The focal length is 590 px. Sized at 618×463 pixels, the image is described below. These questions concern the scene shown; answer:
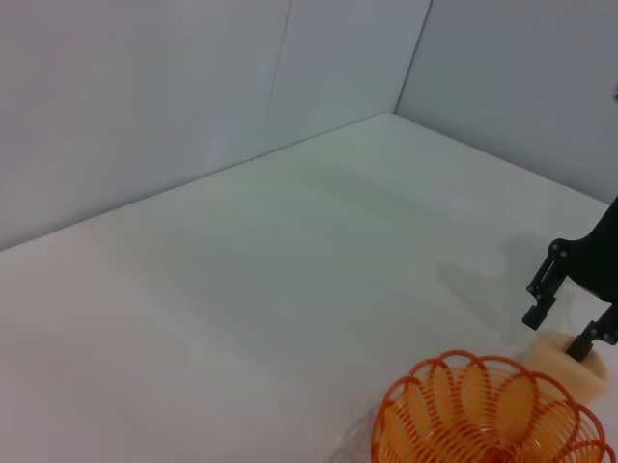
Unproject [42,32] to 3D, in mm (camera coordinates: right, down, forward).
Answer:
(-185, -143, 421)

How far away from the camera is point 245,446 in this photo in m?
0.369

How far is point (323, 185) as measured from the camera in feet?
2.391

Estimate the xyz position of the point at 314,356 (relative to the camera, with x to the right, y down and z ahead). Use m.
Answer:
(0.009, 0.095, 0.455)

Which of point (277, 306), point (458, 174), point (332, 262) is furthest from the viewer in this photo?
point (458, 174)

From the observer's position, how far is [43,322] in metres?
0.419

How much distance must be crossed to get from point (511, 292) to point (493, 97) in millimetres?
489

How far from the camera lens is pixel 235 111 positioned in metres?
0.661

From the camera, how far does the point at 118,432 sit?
35.6 centimetres

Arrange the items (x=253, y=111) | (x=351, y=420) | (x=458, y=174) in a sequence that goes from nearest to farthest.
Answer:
1. (x=351, y=420)
2. (x=253, y=111)
3. (x=458, y=174)

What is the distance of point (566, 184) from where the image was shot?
979 mm

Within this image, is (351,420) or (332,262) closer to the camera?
(351,420)

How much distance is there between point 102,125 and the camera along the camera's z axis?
1.669 feet

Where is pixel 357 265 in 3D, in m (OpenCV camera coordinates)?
(0.055, 0.032, 0.586)

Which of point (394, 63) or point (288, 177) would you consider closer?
point (288, 177)

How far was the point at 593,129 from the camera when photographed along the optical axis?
0.931 m

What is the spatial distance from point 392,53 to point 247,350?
66.3 centimetres

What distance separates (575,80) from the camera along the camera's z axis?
3.024 ft

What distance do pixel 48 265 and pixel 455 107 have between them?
2.533ft

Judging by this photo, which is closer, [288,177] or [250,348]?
[250,348]

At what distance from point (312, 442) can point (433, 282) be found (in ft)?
0.850

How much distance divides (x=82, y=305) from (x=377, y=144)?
0.569m

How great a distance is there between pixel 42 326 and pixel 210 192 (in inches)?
10.47
